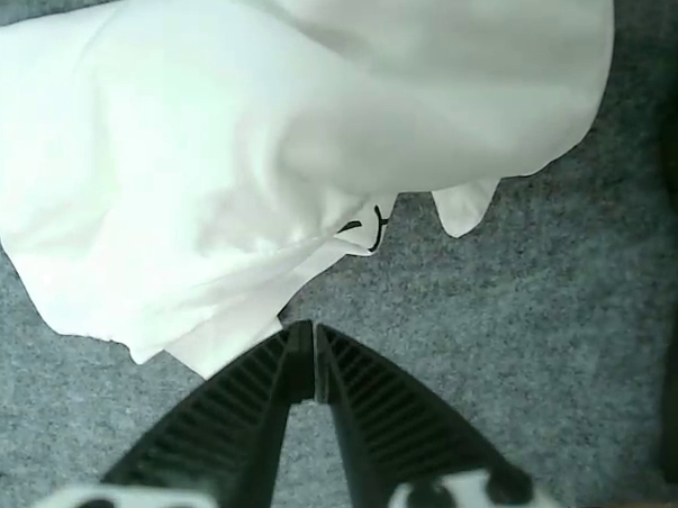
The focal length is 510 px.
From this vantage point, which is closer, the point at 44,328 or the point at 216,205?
the point at 216,205

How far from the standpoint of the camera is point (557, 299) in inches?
8.10

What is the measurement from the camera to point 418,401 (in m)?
0.095

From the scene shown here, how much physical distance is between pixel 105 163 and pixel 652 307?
21.3 cm

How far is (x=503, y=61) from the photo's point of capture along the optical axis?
0.475ft

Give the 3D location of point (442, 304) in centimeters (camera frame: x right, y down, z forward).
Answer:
(4.3, 2.1, 20.8)

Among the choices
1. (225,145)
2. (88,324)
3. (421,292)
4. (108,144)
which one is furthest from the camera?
(421,292)

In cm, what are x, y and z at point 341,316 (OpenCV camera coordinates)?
(0.1, 2.6, 21.3)

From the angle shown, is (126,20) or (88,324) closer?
(126,20)

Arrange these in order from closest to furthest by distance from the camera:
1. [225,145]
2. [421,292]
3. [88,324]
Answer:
[225,145]
[88,324]
[421,292]

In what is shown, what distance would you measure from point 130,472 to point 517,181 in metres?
0.161

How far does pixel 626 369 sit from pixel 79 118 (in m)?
0.230

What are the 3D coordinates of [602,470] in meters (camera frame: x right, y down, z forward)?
(0.120, 0.098, 0.232)

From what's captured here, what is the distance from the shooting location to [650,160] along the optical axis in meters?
0.186

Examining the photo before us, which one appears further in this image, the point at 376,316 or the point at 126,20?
the point at 376,316

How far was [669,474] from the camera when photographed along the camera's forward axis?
232 mm

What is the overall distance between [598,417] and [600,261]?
0.074 meters

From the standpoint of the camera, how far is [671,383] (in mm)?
216

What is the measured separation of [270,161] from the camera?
13.8 centimetres

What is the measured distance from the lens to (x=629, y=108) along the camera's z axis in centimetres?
18.0

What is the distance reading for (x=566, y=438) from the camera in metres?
0.227

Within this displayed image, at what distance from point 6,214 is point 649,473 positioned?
0.948 ft

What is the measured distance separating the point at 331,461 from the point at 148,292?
0.123 m
